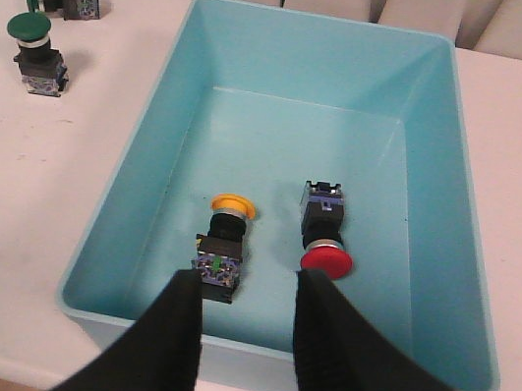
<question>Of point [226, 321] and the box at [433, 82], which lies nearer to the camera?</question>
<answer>point [226, 321]</answer>
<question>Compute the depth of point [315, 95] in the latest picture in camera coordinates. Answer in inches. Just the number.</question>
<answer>19.8</answer>
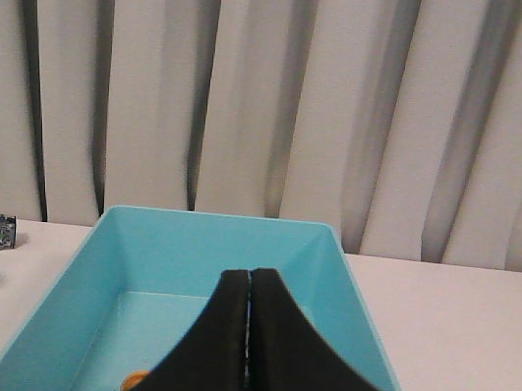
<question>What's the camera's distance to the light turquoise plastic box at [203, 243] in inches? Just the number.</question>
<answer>20.3</answer>
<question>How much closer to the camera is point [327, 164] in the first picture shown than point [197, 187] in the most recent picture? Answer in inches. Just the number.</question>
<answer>7.3</answer>
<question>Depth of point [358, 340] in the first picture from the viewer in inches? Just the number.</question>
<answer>3.2</answer>
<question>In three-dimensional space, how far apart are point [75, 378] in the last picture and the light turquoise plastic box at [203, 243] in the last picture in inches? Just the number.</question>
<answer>7.0</answer>
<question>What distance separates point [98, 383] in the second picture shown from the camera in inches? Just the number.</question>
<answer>15.6</answer>
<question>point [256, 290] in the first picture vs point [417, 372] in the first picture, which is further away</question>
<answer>point [256, 290] in the first picture</answer>
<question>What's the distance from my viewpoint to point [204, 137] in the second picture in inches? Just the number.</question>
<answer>24.1</answer>
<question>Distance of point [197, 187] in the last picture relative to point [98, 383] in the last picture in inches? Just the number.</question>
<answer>11.9</answer>
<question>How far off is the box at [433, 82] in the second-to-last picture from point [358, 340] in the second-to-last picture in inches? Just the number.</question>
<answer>16.3</answer>
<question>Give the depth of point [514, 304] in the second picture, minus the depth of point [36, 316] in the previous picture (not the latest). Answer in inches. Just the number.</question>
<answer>10.2</answer>
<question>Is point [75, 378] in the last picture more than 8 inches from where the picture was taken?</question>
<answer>yes</answer>
